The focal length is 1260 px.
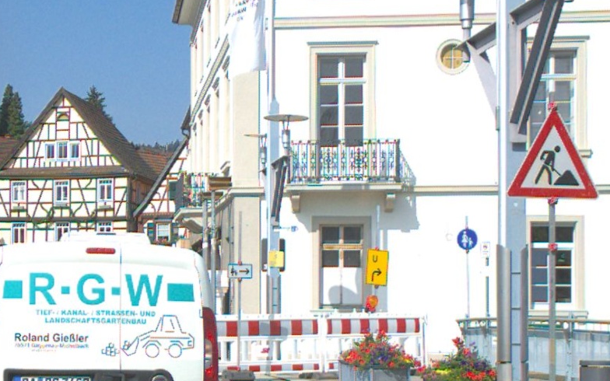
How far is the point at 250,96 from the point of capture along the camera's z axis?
28.0m

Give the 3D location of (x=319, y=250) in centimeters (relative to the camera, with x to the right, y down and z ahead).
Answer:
(32, 127, 2786)

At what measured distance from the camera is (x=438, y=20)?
28.2 m

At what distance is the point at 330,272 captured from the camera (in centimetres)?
2794

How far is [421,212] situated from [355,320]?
604 centimetres

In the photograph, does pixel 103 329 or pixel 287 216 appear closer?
pixel 103 329

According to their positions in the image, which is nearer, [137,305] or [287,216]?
[137,305]

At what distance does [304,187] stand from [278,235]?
372 centimetres

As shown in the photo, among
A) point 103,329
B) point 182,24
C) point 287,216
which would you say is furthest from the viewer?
point 182,24

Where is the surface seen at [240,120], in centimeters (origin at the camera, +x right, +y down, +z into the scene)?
(-144, -146, 2796)

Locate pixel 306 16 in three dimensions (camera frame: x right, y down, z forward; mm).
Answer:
(-3, -3643, 28231)

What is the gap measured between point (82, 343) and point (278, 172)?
1489 cm

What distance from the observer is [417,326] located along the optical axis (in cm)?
2325

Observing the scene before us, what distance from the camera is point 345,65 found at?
2836cm

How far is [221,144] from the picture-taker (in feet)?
104

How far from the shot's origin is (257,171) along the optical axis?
2789 cm

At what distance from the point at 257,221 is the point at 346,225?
1.98 meters

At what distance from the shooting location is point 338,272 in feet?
91.7

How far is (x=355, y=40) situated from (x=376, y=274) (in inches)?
258

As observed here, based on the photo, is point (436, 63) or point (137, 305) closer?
point (137, 305)

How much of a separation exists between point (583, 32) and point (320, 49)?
5.62m

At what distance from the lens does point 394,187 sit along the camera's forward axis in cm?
2715

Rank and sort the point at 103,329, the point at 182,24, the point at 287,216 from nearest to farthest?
the point at 103,329, the point at 287,216, the point at 182,24
